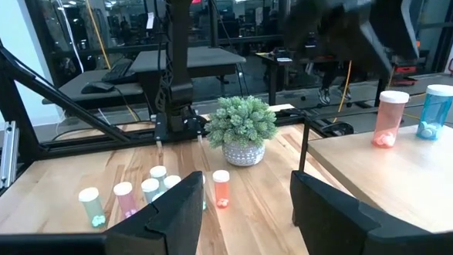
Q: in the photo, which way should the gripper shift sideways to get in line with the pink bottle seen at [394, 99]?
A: right
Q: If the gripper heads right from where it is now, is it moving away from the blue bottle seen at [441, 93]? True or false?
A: False
